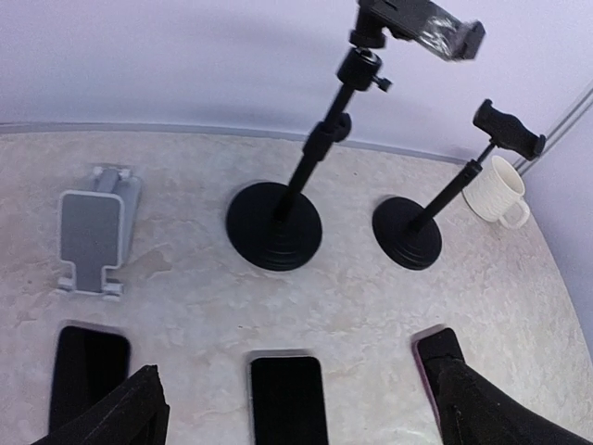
**the depth at the spot at (278, 255)? (in millimetres) Number only.**
347

**the depth at the spot at (466, 143)? (in millimetres) Number only.**
612

**the depth at the spot at (404, 431)? (in millimetres) Number only.**
288

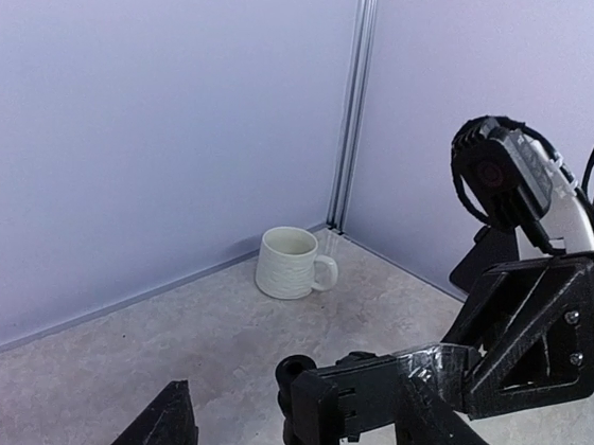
**the depth at the spot at (370, 123)? (in millimetres) Number only.**
770

**the depth at the spot at (356, 268)? (in millimetres) Number only.**
701

**the depth at the spot at (336, 211)? (in millimetres) Number only.**
877

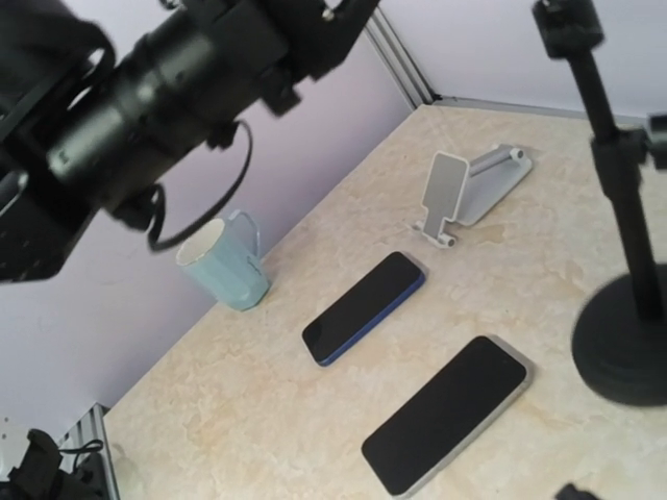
**the depth at the spot at (285, 349)? (in millimetres) Number only.**
605

**the depth at the spot at (287, 157)? (in millimetres) Number only.**
821

**the depth at the spot at (401, 401)? (in millimetres) Number only.**
456

